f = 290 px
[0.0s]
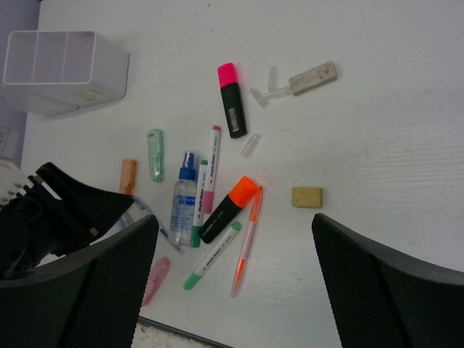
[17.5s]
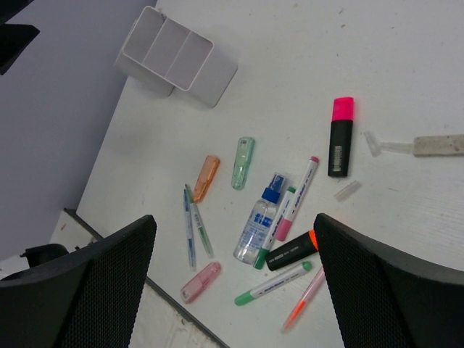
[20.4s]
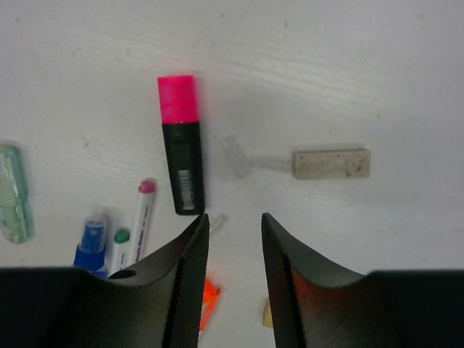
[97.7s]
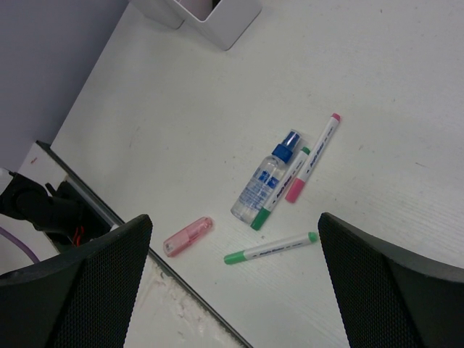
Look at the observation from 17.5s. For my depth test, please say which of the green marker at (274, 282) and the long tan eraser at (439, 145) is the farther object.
the green marker

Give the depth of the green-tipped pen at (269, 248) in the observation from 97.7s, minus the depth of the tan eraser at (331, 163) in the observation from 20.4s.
13.8 centimetres

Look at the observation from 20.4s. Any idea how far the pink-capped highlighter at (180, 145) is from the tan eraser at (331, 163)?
11.0 centimetres

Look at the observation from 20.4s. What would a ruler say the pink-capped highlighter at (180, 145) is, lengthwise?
10.3 centimetres

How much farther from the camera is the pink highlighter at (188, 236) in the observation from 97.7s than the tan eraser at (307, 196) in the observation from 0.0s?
8.7 centimetres

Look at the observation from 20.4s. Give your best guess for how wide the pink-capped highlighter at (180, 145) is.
2.6 centimetres

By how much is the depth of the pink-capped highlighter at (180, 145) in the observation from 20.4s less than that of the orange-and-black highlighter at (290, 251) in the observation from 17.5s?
15.6 centimetres

